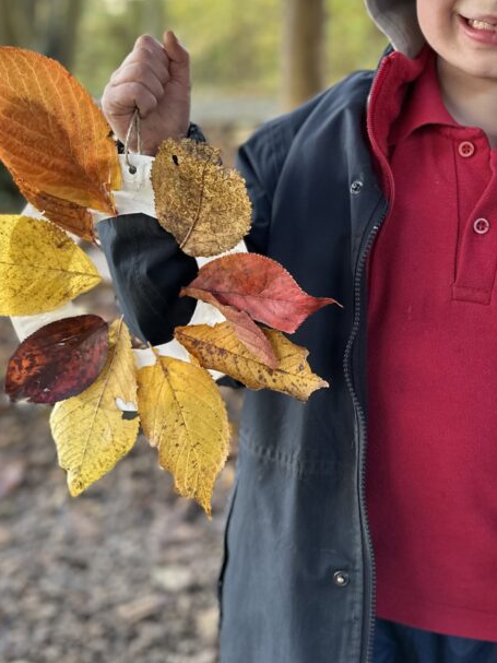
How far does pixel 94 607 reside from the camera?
2.47 m

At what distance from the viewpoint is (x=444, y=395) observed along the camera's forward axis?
3.87ft

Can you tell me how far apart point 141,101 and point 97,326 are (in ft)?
0.85

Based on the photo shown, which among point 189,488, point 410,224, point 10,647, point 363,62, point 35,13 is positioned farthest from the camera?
point 363,62

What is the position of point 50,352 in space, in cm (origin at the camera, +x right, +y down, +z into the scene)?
(-21, 2, 95)

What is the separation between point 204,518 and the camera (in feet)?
9.18

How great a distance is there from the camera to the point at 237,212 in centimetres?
93

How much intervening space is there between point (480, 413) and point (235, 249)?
409 mm

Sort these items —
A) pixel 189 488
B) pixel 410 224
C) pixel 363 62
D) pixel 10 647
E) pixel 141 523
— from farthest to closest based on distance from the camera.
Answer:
pixel 363 62 > pixel 141 523 > pixel 10 647 > pixel 410 224 > pixel 189 488

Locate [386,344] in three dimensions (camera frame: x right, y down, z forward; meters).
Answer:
(0.18, 0.02, 1.19)

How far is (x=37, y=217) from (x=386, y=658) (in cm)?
82

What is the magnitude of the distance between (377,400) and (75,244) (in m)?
0.47

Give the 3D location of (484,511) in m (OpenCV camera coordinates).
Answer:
(0.32, 0.24, 1.22)

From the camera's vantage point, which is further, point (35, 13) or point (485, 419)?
point (35, 13)

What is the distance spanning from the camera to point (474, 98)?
1170 millimetres

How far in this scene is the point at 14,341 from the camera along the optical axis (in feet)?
12.8

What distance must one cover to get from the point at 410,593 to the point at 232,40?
9.81 meters

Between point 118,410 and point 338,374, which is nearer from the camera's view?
point 118,410

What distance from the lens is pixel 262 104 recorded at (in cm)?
761

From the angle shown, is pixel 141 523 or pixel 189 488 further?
pixel 141 523

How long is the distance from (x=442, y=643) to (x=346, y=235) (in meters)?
0.61

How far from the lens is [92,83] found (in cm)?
822

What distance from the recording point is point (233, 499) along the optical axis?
54.7 inches
